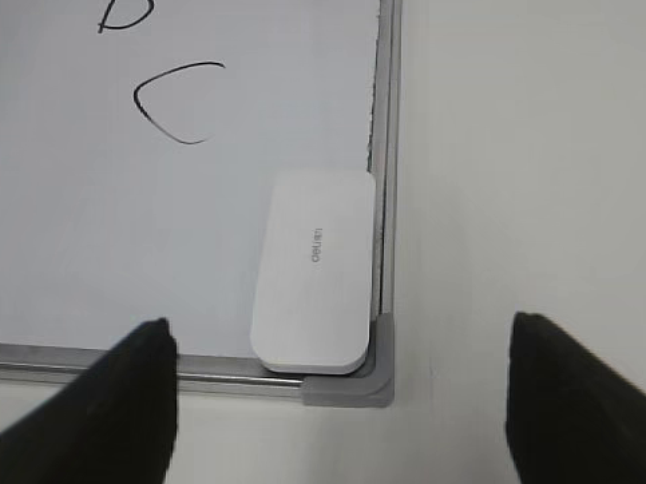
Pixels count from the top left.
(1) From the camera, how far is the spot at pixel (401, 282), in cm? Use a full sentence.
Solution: The camera is separated from the spot at pixel (401, 282) by 38.2 centimeters.
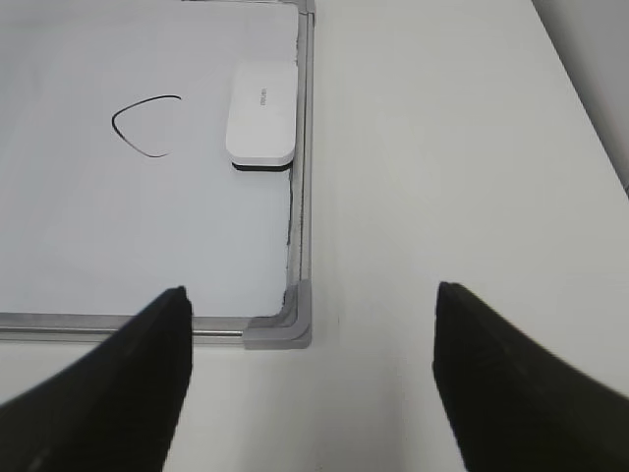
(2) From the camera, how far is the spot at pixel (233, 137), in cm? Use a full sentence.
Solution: The camera is separated from the spot at pixel (233, 137) by 42.2 centimeters.
